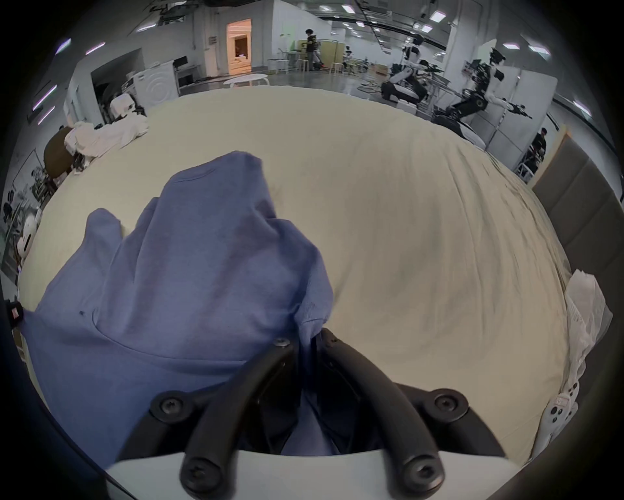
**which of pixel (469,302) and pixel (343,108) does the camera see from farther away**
Seen from the camera, of pixel (469,302) and pixel (343,108) the further one is pixel (343,108).

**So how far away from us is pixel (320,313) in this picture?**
From the viewpoint of this photo, pixel (320,313) is 104 mm away.

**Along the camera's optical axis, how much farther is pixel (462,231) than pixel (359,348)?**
With pixel (359,348) set to zero depth, pixel (462,231) sits at 64 mm.

